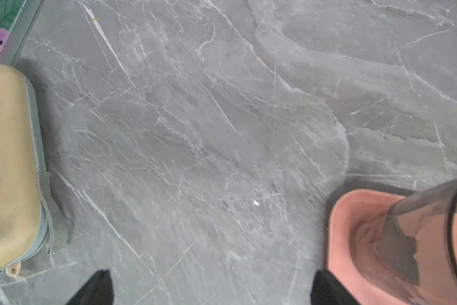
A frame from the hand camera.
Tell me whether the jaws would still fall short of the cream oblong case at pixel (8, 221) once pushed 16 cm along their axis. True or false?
false
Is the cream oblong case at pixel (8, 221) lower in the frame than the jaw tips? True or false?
False.
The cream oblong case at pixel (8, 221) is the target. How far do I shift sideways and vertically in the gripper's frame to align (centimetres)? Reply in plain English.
Shift 16.6 cm left and 8.6 cm down.
